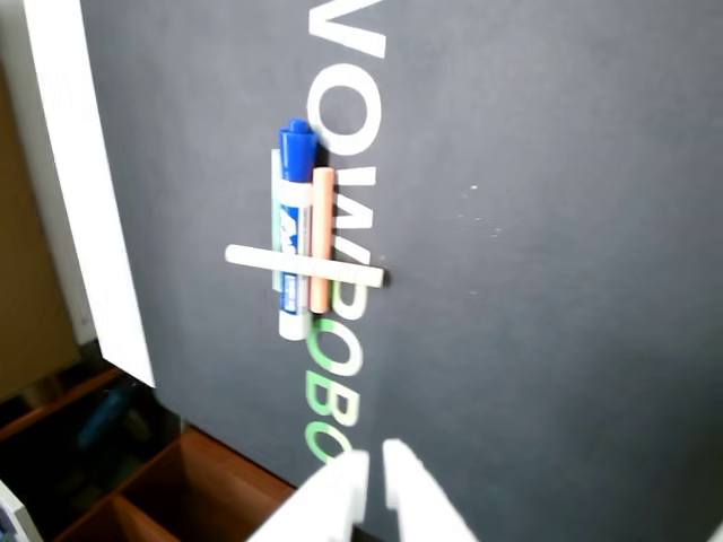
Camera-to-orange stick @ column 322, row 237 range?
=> 204 millimeters.
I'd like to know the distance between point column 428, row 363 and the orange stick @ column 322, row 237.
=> Somewhere around 87 millimeters.
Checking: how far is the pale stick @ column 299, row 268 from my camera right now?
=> That's 200 millimeters.
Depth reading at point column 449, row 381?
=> That's 205 millimeters.
